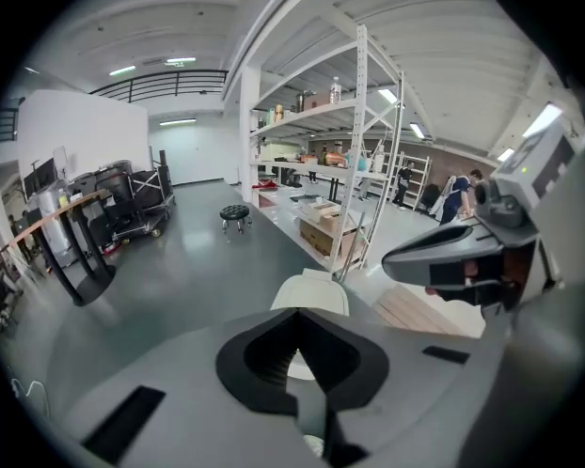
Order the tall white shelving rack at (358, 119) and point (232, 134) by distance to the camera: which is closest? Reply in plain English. Of the two, the tall white shelving rack at (358, 119) and point (232, 134), the one nearest the camera is the tall white shelving rack at (358, 119).
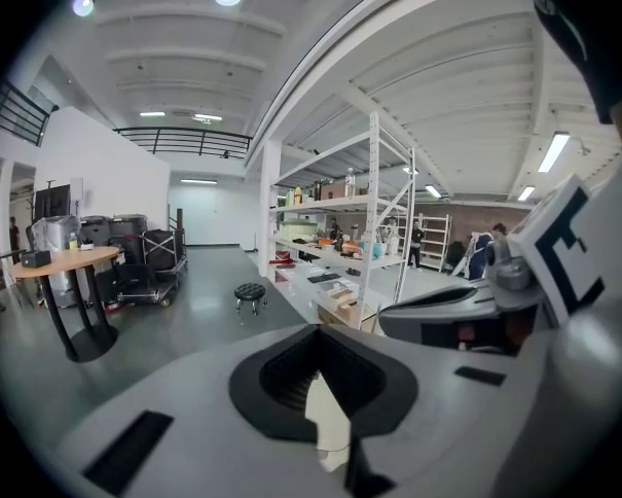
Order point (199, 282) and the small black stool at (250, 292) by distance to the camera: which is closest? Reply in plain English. Of the two, point (199, 282) and the small black stool at (250, 292), the one nearest the camera is the small black stool at (250, 292).
